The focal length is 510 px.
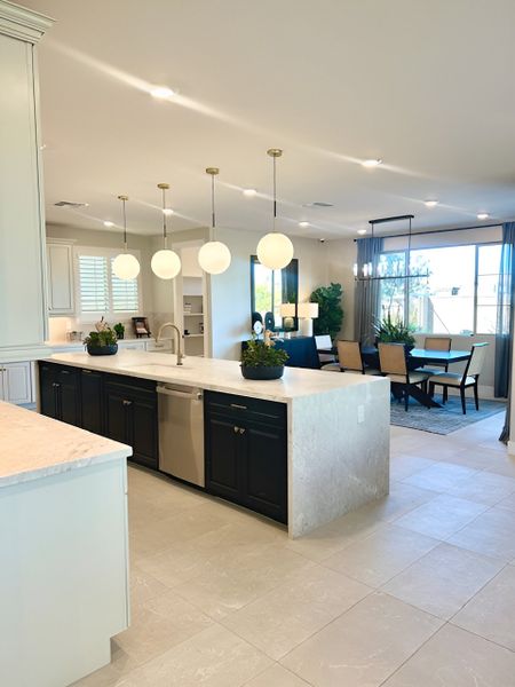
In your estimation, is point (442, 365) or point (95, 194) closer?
point (95, 194)

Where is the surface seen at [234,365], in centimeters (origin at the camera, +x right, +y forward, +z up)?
(-21, 461, -20)

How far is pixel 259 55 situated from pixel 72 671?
2.82 m

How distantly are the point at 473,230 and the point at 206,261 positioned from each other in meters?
5.12

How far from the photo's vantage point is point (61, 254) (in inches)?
301

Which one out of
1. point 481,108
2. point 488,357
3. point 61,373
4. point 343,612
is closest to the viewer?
point 343,612

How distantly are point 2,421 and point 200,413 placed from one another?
1504 mm

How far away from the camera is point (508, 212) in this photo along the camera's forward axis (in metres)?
6.86

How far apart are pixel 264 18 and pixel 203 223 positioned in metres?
5.61

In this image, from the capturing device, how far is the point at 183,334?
870 centimetres

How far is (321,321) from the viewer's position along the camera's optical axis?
941 centimetres

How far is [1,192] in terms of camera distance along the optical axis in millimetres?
2094

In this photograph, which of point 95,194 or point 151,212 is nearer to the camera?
point 95,194

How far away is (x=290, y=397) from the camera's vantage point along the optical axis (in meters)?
3.09

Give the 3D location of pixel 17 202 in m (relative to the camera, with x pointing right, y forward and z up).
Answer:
(-1.01, 2.14, 0.60)

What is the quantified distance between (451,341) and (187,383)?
548 cm

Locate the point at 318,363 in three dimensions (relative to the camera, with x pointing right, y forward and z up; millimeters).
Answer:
(1051, 8695, -344)

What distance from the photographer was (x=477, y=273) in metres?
7.96

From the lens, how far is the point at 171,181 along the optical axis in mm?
5027

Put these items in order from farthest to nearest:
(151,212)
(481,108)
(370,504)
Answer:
(151,212) → (370,504) → (481,108)

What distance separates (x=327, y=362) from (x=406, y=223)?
255cm

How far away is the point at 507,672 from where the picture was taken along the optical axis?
200cm

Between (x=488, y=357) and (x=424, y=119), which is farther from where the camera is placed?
(x=488, y=357)
